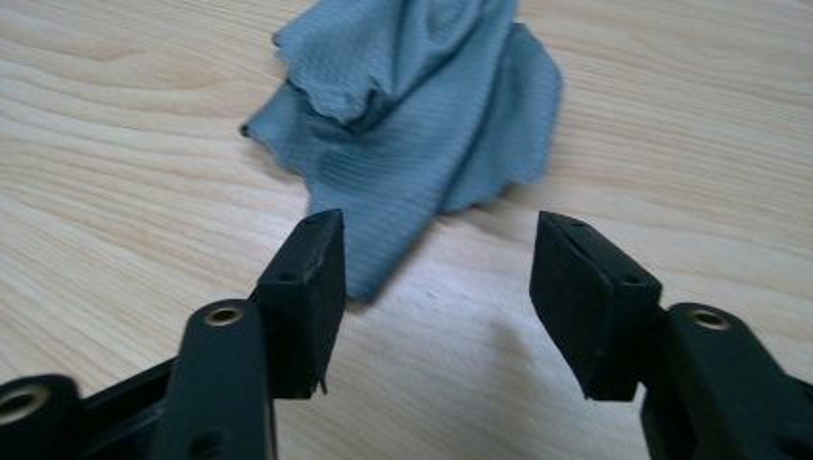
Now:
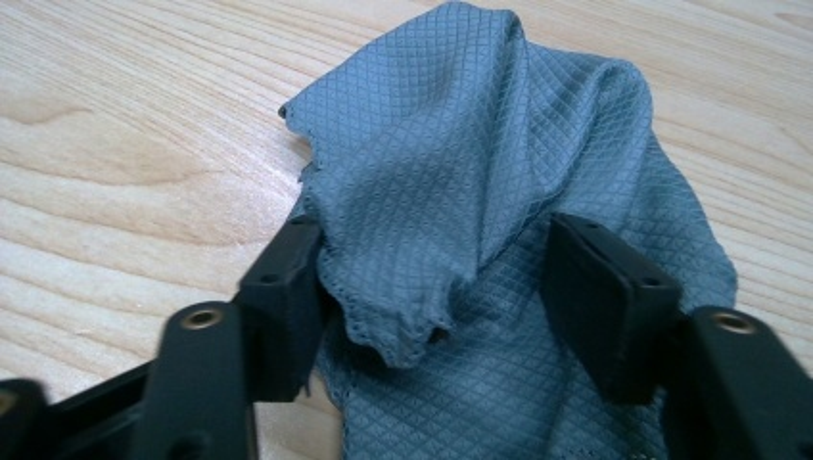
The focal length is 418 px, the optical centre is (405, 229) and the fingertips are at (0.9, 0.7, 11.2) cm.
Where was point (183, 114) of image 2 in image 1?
[208, 49]
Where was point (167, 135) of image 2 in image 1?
[198, 61]
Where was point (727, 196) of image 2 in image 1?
[589, 74]
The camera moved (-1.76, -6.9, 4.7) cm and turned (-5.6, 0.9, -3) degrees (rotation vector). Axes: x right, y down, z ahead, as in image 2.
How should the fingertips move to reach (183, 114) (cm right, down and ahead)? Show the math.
Match in image 1: (208, 49)
Lens distortion: small
Without the rotation = (208, 49) rotated by (5.6, -0.9, 3) degrees = (201, -14)
Disparity in y = -14 - 114 = -128 px
Pixels from centre = -14 - 229 = -243 px
Depth = (focal length * move down - pixels from centre * move ahead) / disparity = (418 * (-6.9) - (-243) * 4.7) / (-128) = (-2884.2 - (-1142.1)) / (-128) = -1742.1 / (-128) = 13.6 cm
Right of the camera = (x - centre x) * depth / focal length = (183 - 405) * 13.6 / 418 = -7.2 cm
Down from the camera = (y - centre y) * depth / focal length = (114 - 229) * 13.6 / 418 = -3.7 cm
From the fingertips = (right, down, depth) - fingertips = (-7.2, -3.7, 13.6) - (0.9, 0.7, 11.2) = (-8.1, -4.4, 2.4) cm
Would closing now pinch that exact spot? no
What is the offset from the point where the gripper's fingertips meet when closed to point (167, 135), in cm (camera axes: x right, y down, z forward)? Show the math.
Match in image 1: (198, 61)
Lens distortion: small
Without the rotation = (198, 61) rotated by (5.6, -0.9, 3) degrees = (190, -2)
Disparity in y = -2 - 135 = -137 px
Pixels from centre = -2 - 229 = -231 px
Depth = (focal length * move down - pixels from centre * move ahead) / disparity = (418 * (-6.9) - (-231) * 4.7) / (-137) = (-2884.2 - (-1085.7)) / (-137) = -1798.5 / (-137) = 13.1 cm
Right of the camera = (x - centre x) * depth / focal length = (167 - 405) * 13.1 / 418 = -7.5 cm
Down from the camera = (y - centre y) * depth / focal length = (135 - 229) * 13.1 / 418 = -2.9 cm
From the fingertips = (right, down, depth) - fingertips = (-7.5, -2.9, 13.1) - (0.9, 0.7, 11.2) = (-8.4, -3.6, 1.9) cm
Would closing now pinch that exact spot? no
